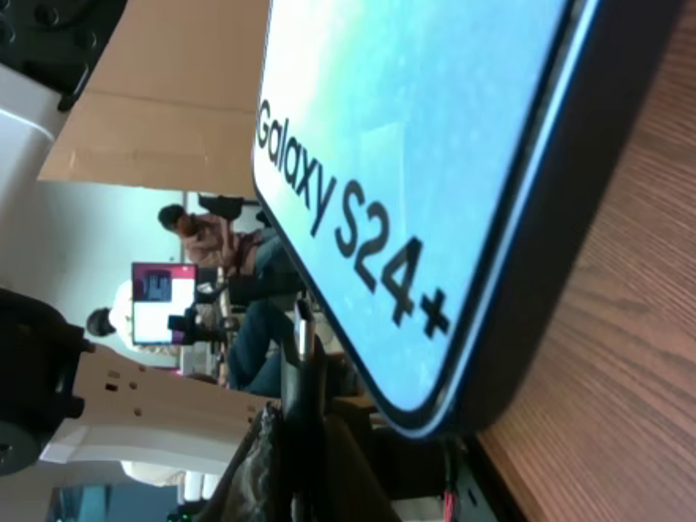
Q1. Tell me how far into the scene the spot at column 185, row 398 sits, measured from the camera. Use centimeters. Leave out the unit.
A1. 33.8

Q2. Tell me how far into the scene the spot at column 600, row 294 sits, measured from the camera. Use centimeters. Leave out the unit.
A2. 34.8

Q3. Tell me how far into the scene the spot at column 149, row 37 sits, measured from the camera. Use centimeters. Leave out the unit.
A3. 81.2

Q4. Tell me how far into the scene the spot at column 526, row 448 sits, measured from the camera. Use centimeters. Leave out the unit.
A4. 41.3

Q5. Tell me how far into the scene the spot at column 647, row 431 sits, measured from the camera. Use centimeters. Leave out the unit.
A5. 31.2

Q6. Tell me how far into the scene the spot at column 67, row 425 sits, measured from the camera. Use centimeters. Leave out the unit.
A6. 27.9

